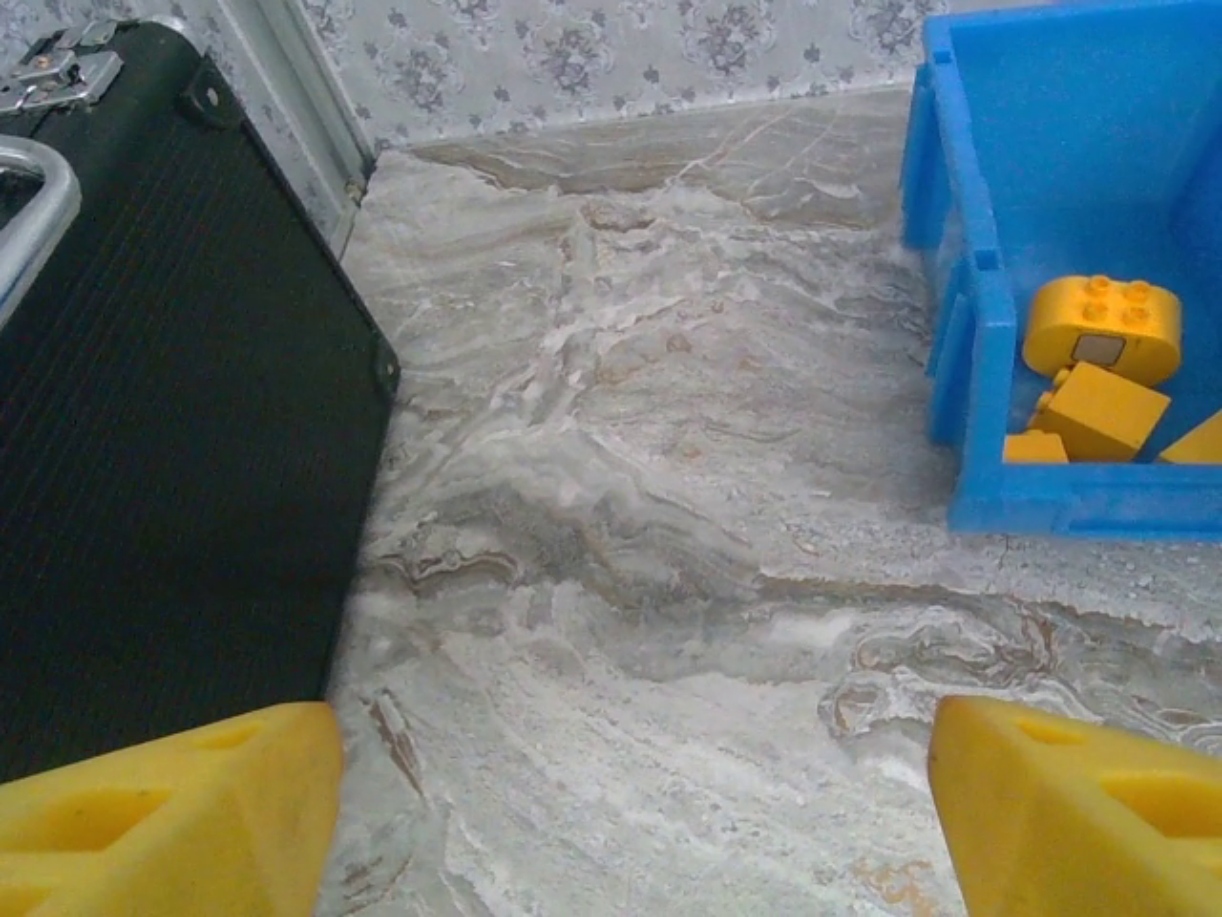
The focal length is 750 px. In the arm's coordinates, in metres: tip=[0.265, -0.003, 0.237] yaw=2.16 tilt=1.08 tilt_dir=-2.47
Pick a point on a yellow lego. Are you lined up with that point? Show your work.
Yellow lego: at (1096, 319)
Spot straight below the gripper: (724, 910)
Offset right in the picture ≈ 0.186 m
Offset up in the picture ≈ 0.221 m
Picture right, in the arm's axes = (cos(yaw), sin(yaw)) = (cos(2.16), sin(2.16)) = (-0.556, 0.831)
Picture up, in the arm's axes = (-sin(yaw), cos(yaw)) = (-0.831, -0.556)
Move = offset right × picture right + offset up × picture up = 0.186 × (-0.556, 0.831) + 0.221 × (-0.831, -0.556) = (-0.287, 0.032) m
Goal = tip + move = (0.265, -0.003) + (-0.287, 0.032) = (-0.022, 0.029) m
Distance to move = √((-0.287)² + 0.032²) = 0.289 m
Lined up (within 0.02 m)? 0.289 ≥ 0.02, so no
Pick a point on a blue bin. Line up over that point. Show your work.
Blue bin: at (1062, 153)
Spot straight below the gripper: (724, 910)
Offset right in the picture ≈ 0.208 m
Offset up in the picture ≈ 0.338 m
Picture right, in the arm's axes = (cos(yaw), sin(yaw)) = (cos(2.16), sin(2.16)) = (-0.556, 0.831)
Picture up, in the arm's axes = (-sin(yaw), cos(yaw)) = (-0.831, -0.556)
Move = offset right × picture right + offset up × picture up = 0.208 × (-0.556, 0.831) + 0.338 × (-0.831, -0.556) = (-0.397, -0.015) m
Goal = tip + move = (0.265, -0.003) + (-0.397, -0.015) = (-0.132, -0.018) m
Distance to move = √((-0.397)² + (-0.015)²) = 0.397 m
Lined up before the move (within 0.02 m)? 0.397 ≥ 0.02, so no
